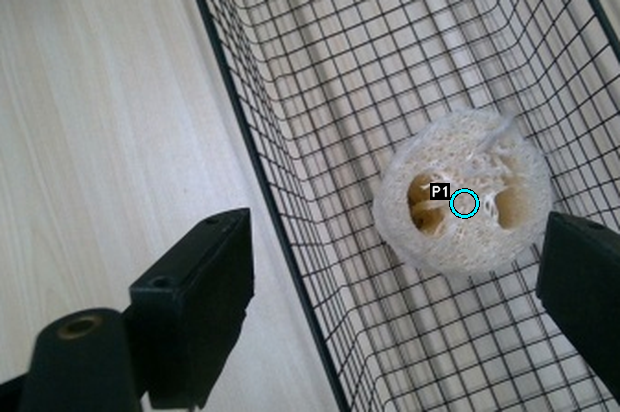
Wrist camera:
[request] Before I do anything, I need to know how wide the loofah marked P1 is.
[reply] 0.064 meters.
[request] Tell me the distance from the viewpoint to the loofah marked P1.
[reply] 0.148 meters.
